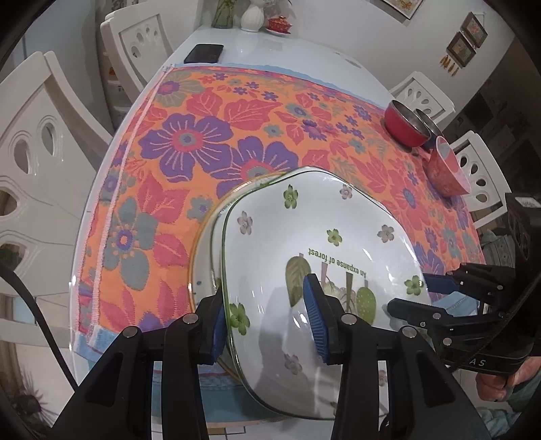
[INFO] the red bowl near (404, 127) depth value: 31.9cm
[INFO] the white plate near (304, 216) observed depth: 16.6cm
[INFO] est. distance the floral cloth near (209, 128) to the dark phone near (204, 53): 32.7cm
